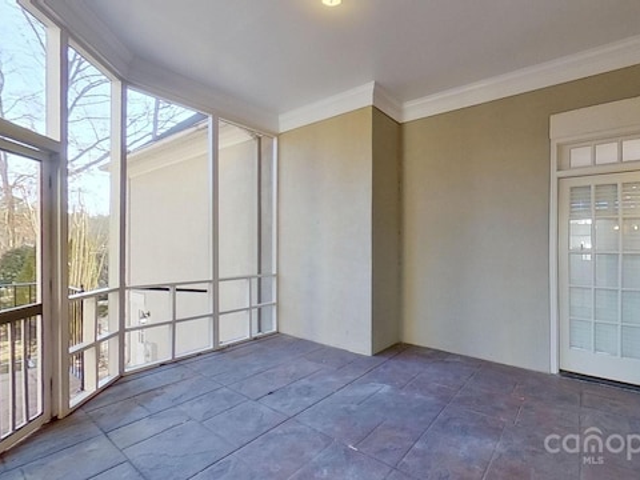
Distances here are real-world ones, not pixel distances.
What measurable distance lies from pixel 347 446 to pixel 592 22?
3.65m

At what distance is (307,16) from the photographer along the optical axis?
2.60 m

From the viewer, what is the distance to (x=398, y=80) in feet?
11.5

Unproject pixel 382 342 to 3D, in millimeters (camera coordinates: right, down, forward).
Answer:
(758, 1215, 3855)

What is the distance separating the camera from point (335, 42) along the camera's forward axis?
2.91 metres

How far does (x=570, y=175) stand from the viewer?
2.93 metres

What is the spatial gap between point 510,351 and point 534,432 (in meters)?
1.29

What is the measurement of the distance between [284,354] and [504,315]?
249 cm

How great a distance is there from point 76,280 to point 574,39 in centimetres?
473

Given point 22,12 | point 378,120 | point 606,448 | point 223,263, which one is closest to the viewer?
point 606,448

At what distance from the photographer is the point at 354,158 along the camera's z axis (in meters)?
3.88

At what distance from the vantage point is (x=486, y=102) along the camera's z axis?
135 inches

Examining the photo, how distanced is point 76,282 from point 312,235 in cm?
240

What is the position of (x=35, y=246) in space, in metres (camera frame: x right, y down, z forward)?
(-2.00, 0.04, 2.56)

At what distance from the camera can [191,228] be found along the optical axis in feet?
18.4

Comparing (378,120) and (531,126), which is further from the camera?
(378,120)

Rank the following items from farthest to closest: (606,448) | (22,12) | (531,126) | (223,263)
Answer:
(223,263) → (531,126) → (22,12) → (606,448)

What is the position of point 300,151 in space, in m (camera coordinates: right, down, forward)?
(-0.23, -1.20, 4.50)

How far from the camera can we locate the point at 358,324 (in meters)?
3.82

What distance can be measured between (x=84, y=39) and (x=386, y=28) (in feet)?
7.86

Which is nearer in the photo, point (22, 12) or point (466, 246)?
point (22, 12)

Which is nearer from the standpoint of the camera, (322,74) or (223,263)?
(322,74)

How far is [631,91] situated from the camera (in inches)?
102
